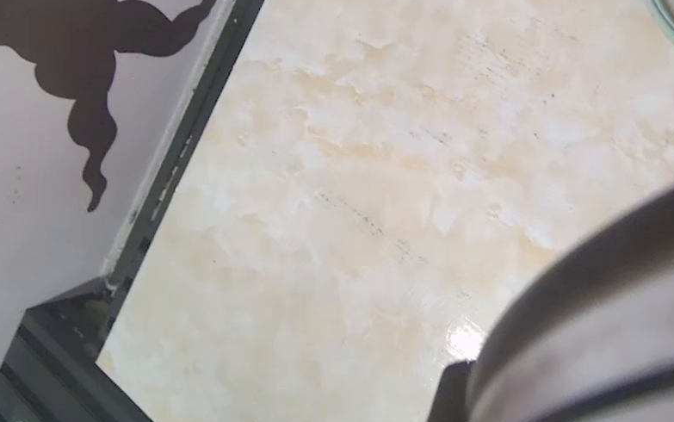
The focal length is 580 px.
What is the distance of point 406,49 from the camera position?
13.15 inches

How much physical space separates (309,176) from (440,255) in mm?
95

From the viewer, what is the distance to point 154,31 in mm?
429

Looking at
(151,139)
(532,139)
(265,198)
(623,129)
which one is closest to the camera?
(623,129)

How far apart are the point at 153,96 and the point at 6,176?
0.095 meters

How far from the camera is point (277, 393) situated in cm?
40.4

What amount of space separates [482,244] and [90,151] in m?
0.285

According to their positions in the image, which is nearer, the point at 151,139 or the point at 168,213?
the point at 168,213

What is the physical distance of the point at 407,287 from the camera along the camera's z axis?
35.1 centimetres

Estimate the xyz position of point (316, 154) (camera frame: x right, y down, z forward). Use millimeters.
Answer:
(-10, -34, 373)

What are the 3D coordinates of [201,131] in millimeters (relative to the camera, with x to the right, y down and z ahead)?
(-86, -53, 422)

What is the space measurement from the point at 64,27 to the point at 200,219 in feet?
0.444

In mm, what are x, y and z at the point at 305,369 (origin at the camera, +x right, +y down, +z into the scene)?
(-13, 85, 393)

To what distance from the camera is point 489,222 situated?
32.1 centimetres

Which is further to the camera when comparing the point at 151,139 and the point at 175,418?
the point at 151,139

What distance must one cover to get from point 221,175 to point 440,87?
159mm

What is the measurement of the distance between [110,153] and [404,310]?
248mm

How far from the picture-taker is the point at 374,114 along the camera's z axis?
350 millimetres

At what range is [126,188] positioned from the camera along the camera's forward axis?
502 mm

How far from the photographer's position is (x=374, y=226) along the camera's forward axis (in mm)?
358

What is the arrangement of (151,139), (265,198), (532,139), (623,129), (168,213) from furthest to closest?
1. (151,139)
2. (168,213)
3. (265,198)
4. (532,139)
5. (623,129)

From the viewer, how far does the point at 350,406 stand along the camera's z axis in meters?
0.379
